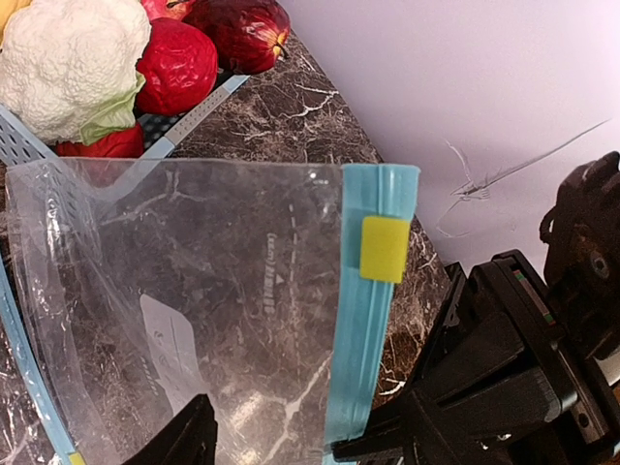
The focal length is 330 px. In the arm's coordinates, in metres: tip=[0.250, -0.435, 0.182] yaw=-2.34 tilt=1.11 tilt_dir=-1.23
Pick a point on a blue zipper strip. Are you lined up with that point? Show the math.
Blue zipper strip: at (375, 189)
Spot straight below the gripper: (154, 397)
Gap right in the image ≈ -0.020 m (measured in the arm's xy plane; from this camera angle, the point appears right of the landing spot)
Gap up in the image ≈ 0.046 m
Image right, in the arm's axes = (cos(yaw), sin(yaw)) = (cos(-2.34), sin(-2.34)) = (-0.696, -0.718)
Image up, in the arm's axes = (-sin(yaw), cos(yaw)) = (0.718, -0.696)
Move = gap right · image right + gap up · image up = -0.020 · (-0.696, -0.718) + 0.046 · (0.718, -0.696) = (0.047, -0.018) m
Target = tip + move = (0.250, -0.435) + (0.047, -0.018) = (0.297, -0.453) m
Length of the move = √(0.047² + (-0.018)²) = 0.050 m
Lined up (within 0.02 m)? 0.050 ≥ 0.02, so no
